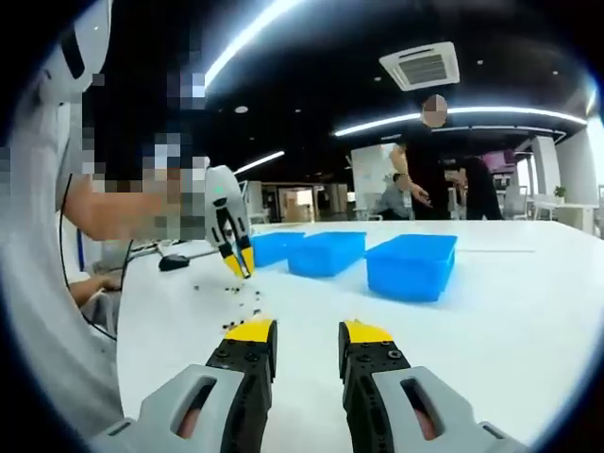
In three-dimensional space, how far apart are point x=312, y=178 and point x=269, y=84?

Around 2.534 m

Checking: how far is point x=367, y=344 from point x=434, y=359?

Around 0.098 m

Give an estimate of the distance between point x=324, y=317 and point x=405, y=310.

Around 0.096 m

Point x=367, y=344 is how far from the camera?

Around 0.079 m

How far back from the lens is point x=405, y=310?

Around 0.197 m

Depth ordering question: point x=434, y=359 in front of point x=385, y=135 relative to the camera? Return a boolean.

True

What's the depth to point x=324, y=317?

Around 0.214 m

